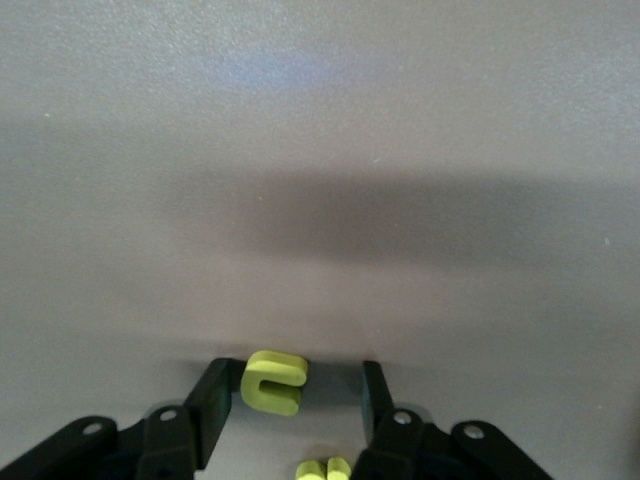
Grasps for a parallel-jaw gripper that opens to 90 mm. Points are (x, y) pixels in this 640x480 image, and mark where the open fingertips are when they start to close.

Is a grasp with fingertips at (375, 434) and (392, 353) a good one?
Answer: No

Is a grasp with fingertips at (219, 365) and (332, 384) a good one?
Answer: Yes

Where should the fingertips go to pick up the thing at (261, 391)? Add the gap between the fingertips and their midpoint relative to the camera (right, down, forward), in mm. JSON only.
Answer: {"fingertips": [[217, 366], [331, 390]], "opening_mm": 46, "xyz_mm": [-19, 54, 152]}

